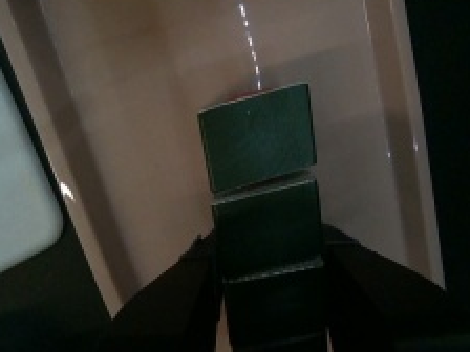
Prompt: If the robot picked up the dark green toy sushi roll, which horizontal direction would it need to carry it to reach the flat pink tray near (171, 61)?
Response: Left

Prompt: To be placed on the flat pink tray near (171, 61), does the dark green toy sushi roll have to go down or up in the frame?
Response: Up

